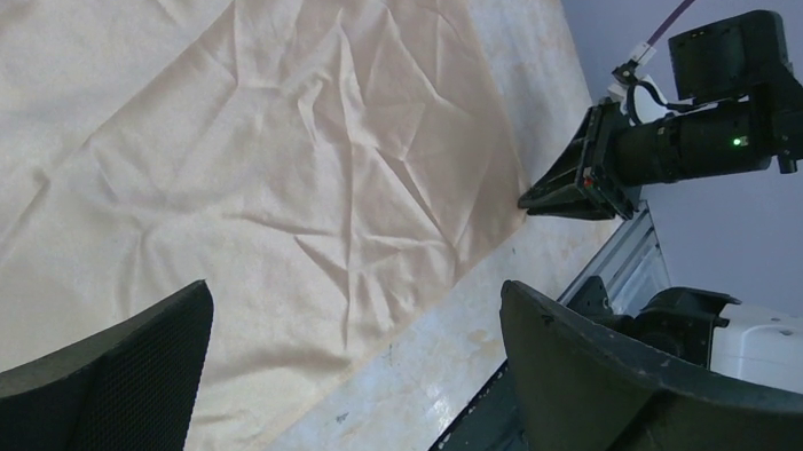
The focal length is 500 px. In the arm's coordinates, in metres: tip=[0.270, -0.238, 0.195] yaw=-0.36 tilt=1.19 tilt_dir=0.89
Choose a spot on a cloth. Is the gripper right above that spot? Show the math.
Cloth: at (157, 121)
Going straight down, the gripper lands at: (165, 313)
Offset right in the image ≈ -0.016 m
Offset up in the image ≈ 0.113 m
Image right, in the arm's axes = (cos(yaw), sin(yaw)) = (cos(-0.36), sin(-0.36)) = (0.936, -0.352)
Image up, in the arm's axes = (-sin(yaw), cos(yaw)) = (0.352, 0.936)
Move = offset right * image right + offset up * image up = -0.016 * (0.936, -0.352) + 0.113 * (0.352, 0.936) = (0.025, 0.111) m
New position = tip + move = (0.270, -0.238) + (0.025, 0.111) = (0.295, -0.127) m
Distance to move = sqrt(0.025^2 + 0.111^2) = 0.114 m
Lined up (within 0.02 m)? 0.114 >= 0.02, so no
